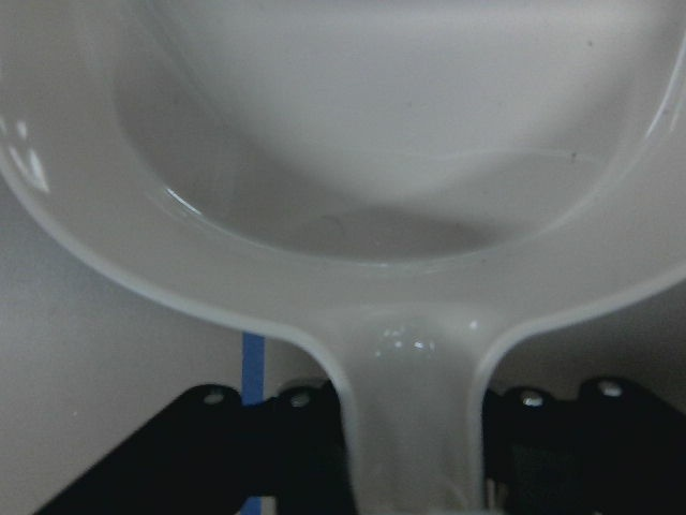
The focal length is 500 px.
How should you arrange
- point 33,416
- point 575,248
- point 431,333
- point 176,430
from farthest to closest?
1. point 33,416
2. point 575,248
3. point 431,333
4. point 176,430

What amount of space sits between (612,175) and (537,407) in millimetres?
101

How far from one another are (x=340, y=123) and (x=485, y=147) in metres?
0.052

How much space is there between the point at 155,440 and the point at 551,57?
0.544 feet

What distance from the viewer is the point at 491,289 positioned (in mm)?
149

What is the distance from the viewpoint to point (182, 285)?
0.152 m

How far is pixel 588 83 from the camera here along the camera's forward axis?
17.1 cm

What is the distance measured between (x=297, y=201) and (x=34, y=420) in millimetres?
162

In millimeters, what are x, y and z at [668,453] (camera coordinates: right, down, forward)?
(61, 37, 93)

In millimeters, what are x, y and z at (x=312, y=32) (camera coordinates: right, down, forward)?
(-12, -76, 168)

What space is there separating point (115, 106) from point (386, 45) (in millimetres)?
97

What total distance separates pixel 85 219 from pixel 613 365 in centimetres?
21.1

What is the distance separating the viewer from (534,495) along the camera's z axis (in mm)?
82

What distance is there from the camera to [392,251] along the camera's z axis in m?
0.175

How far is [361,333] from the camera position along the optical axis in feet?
0.438

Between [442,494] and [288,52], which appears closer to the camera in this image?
[442,494]

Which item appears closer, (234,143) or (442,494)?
(442,494)

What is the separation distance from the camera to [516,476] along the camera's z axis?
0.283ft

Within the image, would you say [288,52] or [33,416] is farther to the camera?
[33,416]

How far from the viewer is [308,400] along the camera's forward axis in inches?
4.38

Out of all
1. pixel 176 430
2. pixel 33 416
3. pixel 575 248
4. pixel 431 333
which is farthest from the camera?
pixel 33 416

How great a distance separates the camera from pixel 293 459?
9.0 centimetres

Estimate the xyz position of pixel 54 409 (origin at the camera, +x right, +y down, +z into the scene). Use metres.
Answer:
(-0.133, 0.069, 0.223)
